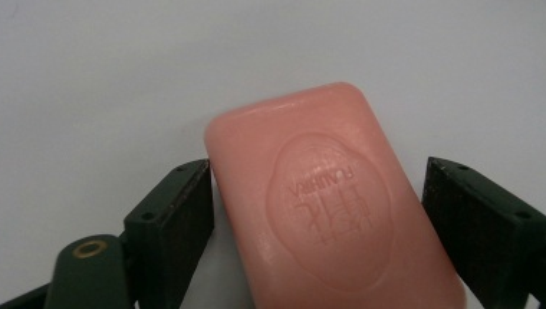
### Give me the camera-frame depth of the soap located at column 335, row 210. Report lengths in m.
Around 0.083 m.

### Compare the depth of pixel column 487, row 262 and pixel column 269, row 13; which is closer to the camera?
Pixel column 487, row 262 is closer to the camera.

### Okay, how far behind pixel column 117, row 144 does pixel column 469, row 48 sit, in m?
0.022 m behind.

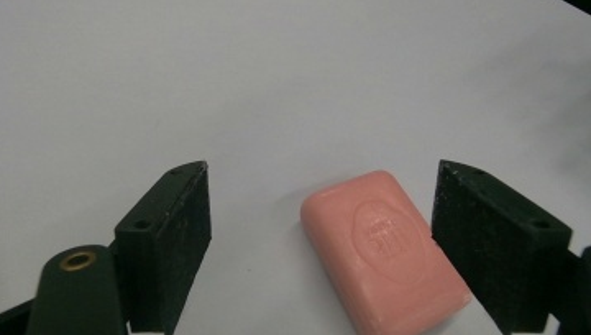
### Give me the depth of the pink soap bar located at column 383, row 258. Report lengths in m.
Around 0.163 m.

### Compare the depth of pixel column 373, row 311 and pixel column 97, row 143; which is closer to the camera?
Pixel column 373, row 311 is closer to the camera.

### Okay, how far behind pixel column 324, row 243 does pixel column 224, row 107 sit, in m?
0.069 m behind.

